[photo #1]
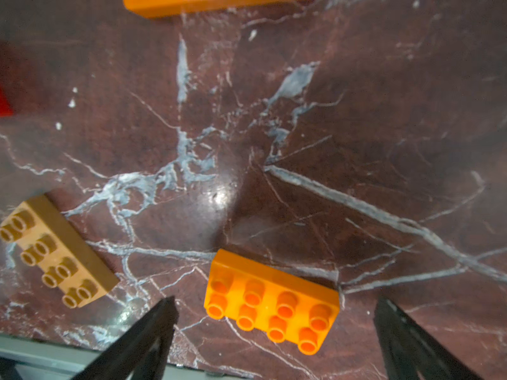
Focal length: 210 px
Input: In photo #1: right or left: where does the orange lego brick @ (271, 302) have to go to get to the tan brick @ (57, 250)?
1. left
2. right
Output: 1
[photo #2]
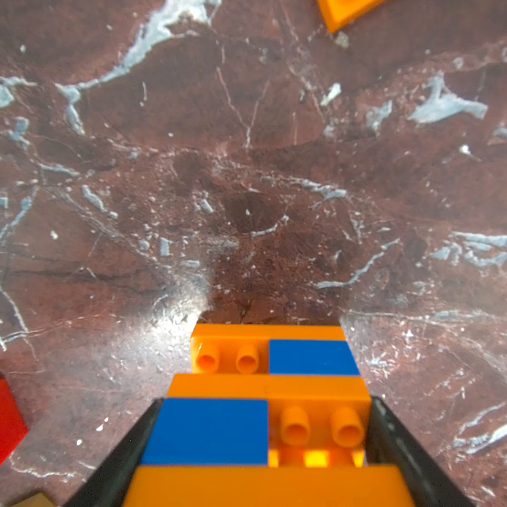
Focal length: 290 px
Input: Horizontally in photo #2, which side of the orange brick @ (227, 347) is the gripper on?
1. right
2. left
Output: 1
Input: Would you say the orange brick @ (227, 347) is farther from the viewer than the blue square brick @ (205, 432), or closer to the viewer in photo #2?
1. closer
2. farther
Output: 2
